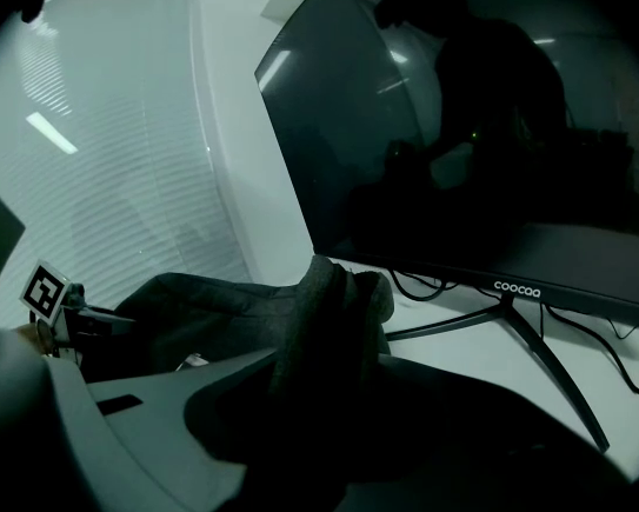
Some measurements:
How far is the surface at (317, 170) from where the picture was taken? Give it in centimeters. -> That's 23.8 cm.
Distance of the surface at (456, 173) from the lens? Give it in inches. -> About 4.7 in.
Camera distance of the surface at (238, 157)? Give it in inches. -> The camera is 16.7 in from the surface at (238, 157).
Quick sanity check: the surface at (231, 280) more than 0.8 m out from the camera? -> no
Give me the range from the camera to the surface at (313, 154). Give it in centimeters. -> The depth is 22.8 cm.
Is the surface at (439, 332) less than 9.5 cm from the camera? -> no
